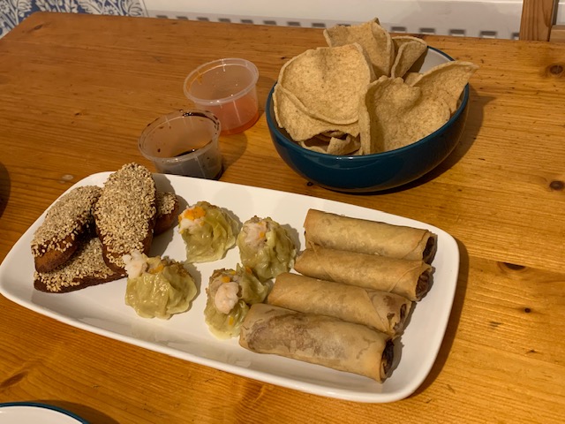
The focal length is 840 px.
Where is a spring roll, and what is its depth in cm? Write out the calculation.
Location: (317, 340)
Edges: (243, 322), (391, 358)
Apparent size = √((391 - 243)² + (358 - 322)²) = 152 px
Physical size ≈ 9.6 cm
Depth = focal length × physical size / apparent size = 840 × 9.6 / 152 = 53.1 cm
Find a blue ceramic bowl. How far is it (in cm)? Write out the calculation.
Location: (372, 163)
Edges: (291, 167), (461, 133)
Apparent size = √((461 - 291)² + (167 - 133)²) = 173 px
Physical size ≈ 12.3 cm
Depth = focal length × physical size / apparent size = 840 × 12.3 / 173 = 59.7 cm
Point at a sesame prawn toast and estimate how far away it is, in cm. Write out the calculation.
Location: (126, 215)
Edges: (116, 271), (135, 163)
Apparent size = √((135 - 116)² + (271 - 163)²) = 110 px
Physical size ≈ 8.0 cm
Depth = focal length × physical size / apparent size = 840 × 8.0 / 110 = 61.1 cm
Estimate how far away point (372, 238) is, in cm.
57.8
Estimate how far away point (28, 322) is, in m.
0.618
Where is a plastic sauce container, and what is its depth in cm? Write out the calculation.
Location: (184, 144)
Edges: (139, 136), (219, 150)
Apparent size = √((219 - 139)² + (150 - 136)²) = 81 px
Physical size ≈ 6.7 cm
Depth = focal length × physical size / apparent size = 840 × 6.7 / 81 = 69.5 cm
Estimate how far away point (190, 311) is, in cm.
58.8
